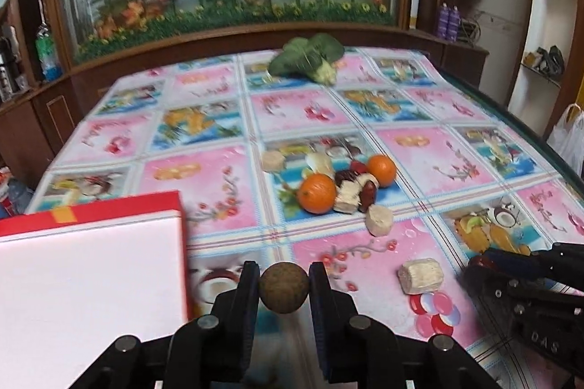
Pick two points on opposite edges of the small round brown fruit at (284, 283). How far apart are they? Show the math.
Actual size ≈ 2.3 cm
Opposite edges: (284, 261), (284, 314)
Size in pixels = 314 - 261 = 53 px
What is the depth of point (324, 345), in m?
0.072
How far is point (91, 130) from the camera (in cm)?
36.0
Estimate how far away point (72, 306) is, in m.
0.155
